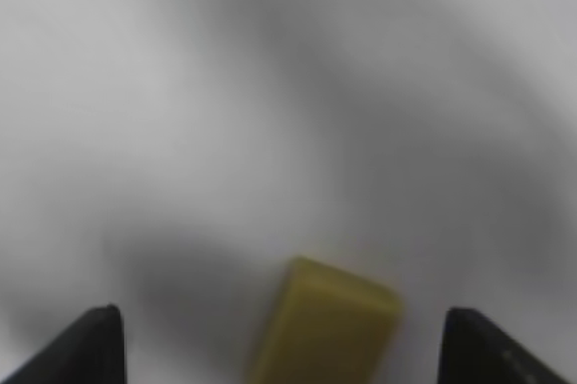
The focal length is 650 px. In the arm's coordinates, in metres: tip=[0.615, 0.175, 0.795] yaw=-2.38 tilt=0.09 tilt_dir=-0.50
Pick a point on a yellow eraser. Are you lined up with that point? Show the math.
Yellow eraser: pixel (319, 346)
Spot straight below the gripper: (278, 335)
Error right in the picture ~ 0.008 m
Error up in the picture ~ -0.002 m
Picture right, in the arm's axes = (cos(yaw), sin(yaw)) = (cos(-2.38), sin(-2.38)) = (-0.724, -0.690)
Picture up, in the arm's axes = (-sin(yaw), cos(yaw)) = (0.690, -0.724)
Move = error right * picture right + error up * picture up = 0.008 * (-0.724, -0.690) + (-0.002) * (0.690, -0.724) = (-0.007, -0.004) m
New position = tip + move = (0.615, 0.175) + (-0.007, -0.004) = (0.608, 0.171) m
Distance to move = sqrt((-0.007)**2 + (-0.004)**2) = 0.008 m
Lined up (within 0.02 m)? 0.008 < 0.02, so yes
